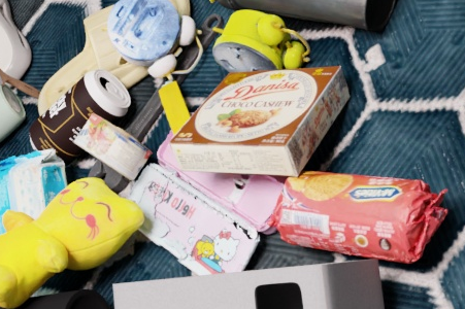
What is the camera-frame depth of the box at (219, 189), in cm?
105.1
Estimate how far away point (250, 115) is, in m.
0.980
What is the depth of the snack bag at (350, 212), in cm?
90.3
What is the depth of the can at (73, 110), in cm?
120.3
